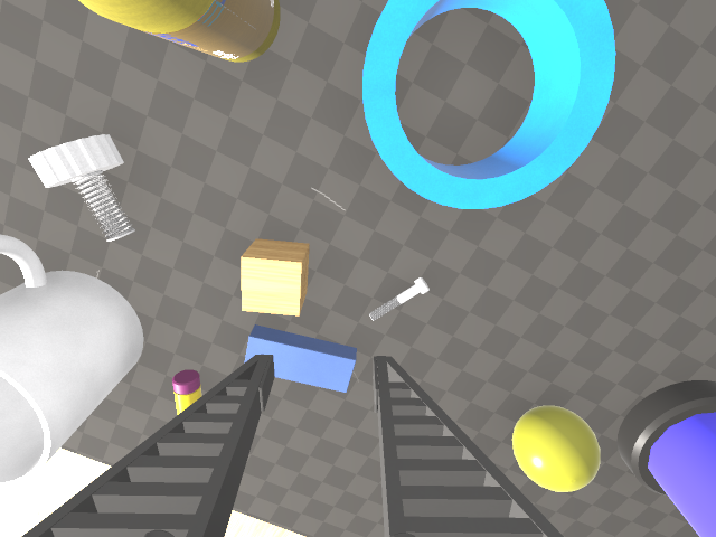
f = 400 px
The 3D distance between the block seen at (304, 358) and the mug seen at (56, 358) comes to 0.130 meters.
The mug seen at (56, 358) sits 0.202 meters from the camera.
Ranking the cube seen at (274, 276) and the block seen at (304, 358) by depth, the farther comes out as the block.
When pixel (349, 93) and the bolt seen at (401, 299) are compared by camera distance, the farther is the bolt seen at (401, 299).
The estimated depth of pixel (693, 530) from the camera is 0.330 meters.
From the lens, the ball seen at (556, 449) is about 0.244 meters away.
Along the camera's viewing axis, pixel (122, 200) is 0.237 meters out.
From where the picture was taken, pixel (556, 186) is about 0.230 meters away.
